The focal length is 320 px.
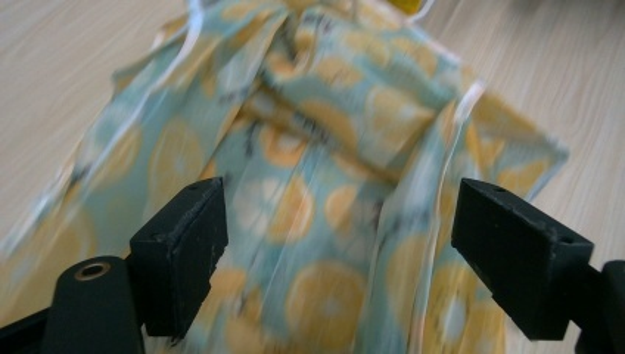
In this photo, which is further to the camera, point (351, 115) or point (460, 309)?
point (351, 115)

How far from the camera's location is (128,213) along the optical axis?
14.9 cm

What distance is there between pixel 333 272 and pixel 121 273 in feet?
0.476

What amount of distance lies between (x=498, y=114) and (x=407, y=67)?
59 mm

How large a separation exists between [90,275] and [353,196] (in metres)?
0.164

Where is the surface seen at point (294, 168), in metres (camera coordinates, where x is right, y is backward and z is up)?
(-0.013, -0.221, 0.006)

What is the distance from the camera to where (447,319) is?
0.443 ft

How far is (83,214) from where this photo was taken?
138mm

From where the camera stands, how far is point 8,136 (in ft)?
0.768

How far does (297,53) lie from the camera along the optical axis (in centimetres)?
21.4

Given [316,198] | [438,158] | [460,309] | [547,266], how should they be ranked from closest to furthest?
1. [547,266]
2. [460,309]
3. [438,158]
4. [316,198]

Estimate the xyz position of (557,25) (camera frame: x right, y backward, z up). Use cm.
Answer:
(22.5, -29.1, 13.9)

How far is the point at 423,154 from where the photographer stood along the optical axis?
6.60 inches

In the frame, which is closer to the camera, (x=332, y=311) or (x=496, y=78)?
(x=332, y=311)

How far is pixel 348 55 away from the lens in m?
0.197

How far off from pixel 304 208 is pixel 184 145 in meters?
0.082

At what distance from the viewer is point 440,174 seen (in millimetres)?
162

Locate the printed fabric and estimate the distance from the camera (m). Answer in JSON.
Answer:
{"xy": [330, 170], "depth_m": 0.220}
